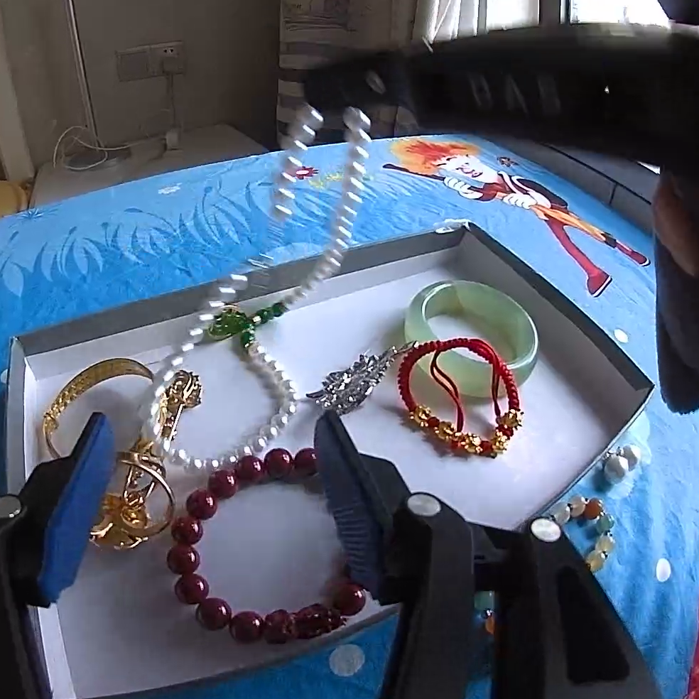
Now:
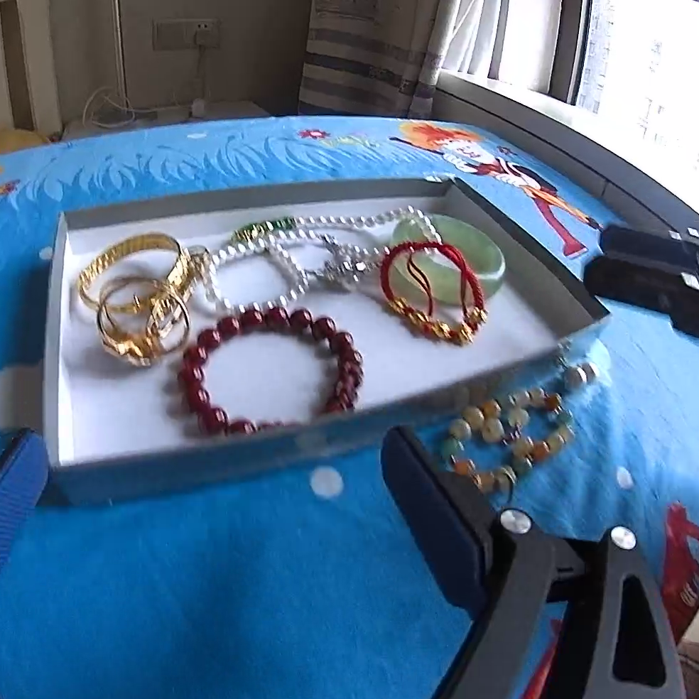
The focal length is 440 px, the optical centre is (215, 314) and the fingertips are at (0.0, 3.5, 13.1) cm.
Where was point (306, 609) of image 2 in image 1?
out of view
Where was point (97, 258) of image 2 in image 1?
[63, 390]
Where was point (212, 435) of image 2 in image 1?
[214, 634]
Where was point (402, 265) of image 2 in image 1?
[424, 369]
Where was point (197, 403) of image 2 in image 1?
[193, 594]
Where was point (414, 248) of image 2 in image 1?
[438, 349]
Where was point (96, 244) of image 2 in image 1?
[61, 367]
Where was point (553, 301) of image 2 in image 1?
[593, 375]
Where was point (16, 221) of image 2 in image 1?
out of view
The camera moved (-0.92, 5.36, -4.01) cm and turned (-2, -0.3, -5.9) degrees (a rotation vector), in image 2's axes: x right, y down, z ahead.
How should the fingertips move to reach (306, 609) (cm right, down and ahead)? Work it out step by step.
In image 1: out of view, so can't triangulate
Depth ≈ 11.6 cm
Right of the camera ≈ 2.9 cm
Down from the camera ≈ 9.5 cm
From the fingertips = (right, down, depth) - fingertips = (2.9, 9.5, 11.6) - (0.0, 3.5, 13.1) = (2.9, 6.0, -1.5) cm
Between the fingers? no
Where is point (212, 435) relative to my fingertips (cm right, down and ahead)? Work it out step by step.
In image 1: (214, 634)
Lens distortion: too large to triangulate
Depth ≈ 16.0 cm
Right of the camera = (x - centre x) · depth / focal length = (212 - 215) · 16.0 / 440 = -0.1 cm
Down from the camera = (y - centre y) · depth / focal length = (435 - 314) · 16.0 / 440 = 4.4 cm
From the fingertips = (right, down, depth) - fingertips = (-0.1, 4.4, 16.0) - (0.0, 3.5, 13.1) = (-0.1, 0.9, 2.9) cm
Between the fingers? no
